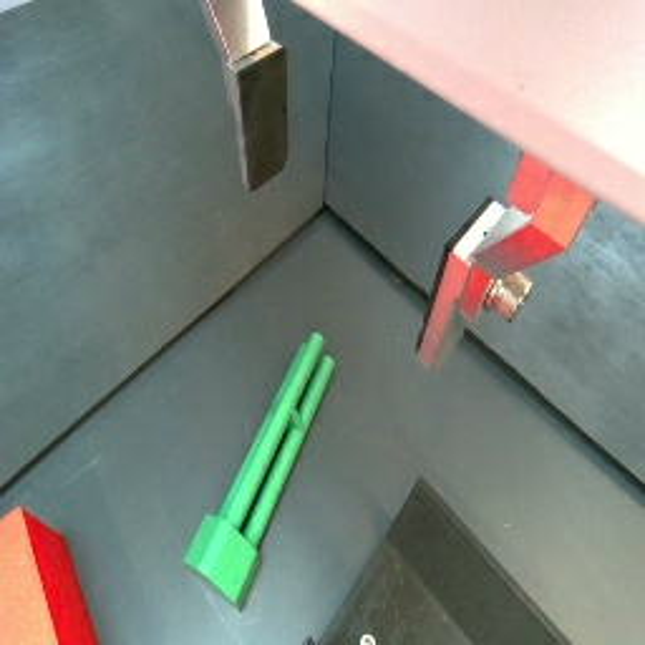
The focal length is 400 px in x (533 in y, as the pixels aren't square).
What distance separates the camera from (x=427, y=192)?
0.352 m

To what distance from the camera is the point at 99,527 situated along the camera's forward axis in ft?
0.891

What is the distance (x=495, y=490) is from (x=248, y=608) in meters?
0.181

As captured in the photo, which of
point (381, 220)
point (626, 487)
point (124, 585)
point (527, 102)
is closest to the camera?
point (527, 102)

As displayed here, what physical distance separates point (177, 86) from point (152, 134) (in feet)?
0.126

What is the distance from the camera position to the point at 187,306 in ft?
1.114

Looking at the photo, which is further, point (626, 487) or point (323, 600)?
point (626, 487)

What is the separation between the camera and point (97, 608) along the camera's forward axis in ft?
0.817

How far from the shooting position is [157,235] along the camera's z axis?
0.324 metres

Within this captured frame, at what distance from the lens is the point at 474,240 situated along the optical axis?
0.113 meters

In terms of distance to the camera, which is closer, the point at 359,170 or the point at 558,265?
the point at 558,265

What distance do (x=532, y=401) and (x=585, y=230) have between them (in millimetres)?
105

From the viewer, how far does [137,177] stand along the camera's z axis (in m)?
0.314

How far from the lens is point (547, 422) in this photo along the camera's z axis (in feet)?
1.003

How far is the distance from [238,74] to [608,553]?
12.35 inches

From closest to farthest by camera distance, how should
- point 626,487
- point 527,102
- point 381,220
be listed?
1. point 527,102
2. point 626,487
3. point 381,220

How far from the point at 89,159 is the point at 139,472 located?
0.594 ft

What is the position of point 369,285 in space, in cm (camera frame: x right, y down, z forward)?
(5.1, -2.7, 36.9)

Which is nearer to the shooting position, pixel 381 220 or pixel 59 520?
pixel 59 520

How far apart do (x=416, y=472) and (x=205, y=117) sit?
0.280 meters

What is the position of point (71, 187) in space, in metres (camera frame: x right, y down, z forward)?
(-0.182, -0.077, 0.292)

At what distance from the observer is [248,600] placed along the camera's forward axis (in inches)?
9.88

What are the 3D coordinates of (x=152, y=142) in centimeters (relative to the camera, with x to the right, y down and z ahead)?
(-13.2, -11.2, 31.9)
